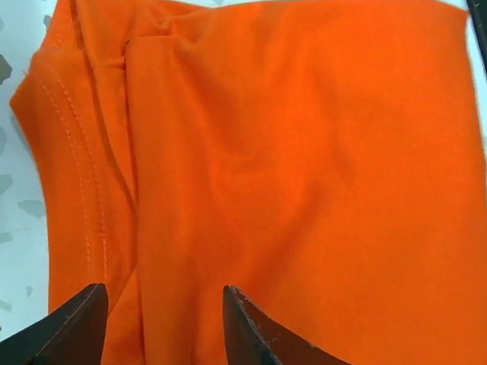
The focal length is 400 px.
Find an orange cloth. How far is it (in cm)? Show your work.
Position in the image: (283, 150)
Opposite edges: (50, 239), (484, 184)
Size in pixels = √((484 − 50)² + (239 − 184)²) = 437 px
Real size ≈ 20.6 cm
Distance = focal length × real size ÷ size in pixels = 400 × 20.6 ÷ 437 = 18.9 cm
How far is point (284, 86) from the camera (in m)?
0.19
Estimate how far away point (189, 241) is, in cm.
18.2
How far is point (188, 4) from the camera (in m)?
0.21
